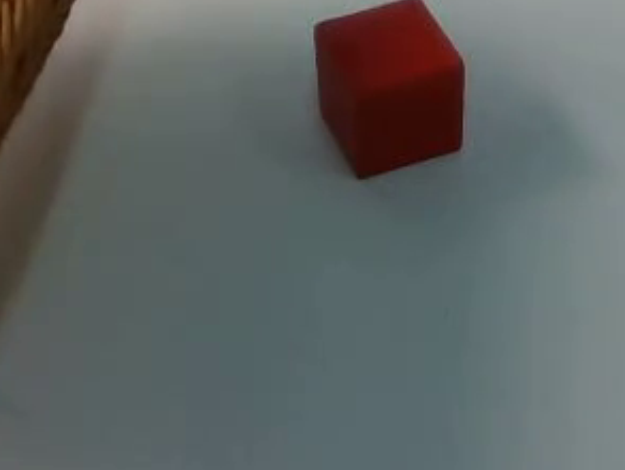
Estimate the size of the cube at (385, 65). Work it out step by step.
Real span ~ 6.8 cm
Opposite edges: (370, 10), (413, 164)
Apparent span = sqrt((413 - 370)**2 + (164 - 10)**2) = 160 px
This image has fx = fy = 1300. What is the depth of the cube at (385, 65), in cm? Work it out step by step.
Distance from the camera = focal length * real span / apparent span = 1300 * 6.8 / 160 = 55.2 cm
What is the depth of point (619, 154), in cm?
55.9
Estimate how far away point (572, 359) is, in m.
0.487
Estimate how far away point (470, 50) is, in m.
0.612
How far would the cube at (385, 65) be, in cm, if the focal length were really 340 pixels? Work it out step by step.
Distance from the camera = focal length * real span / apparent span = 340 * 6.8 / 160 = 14.4 cm
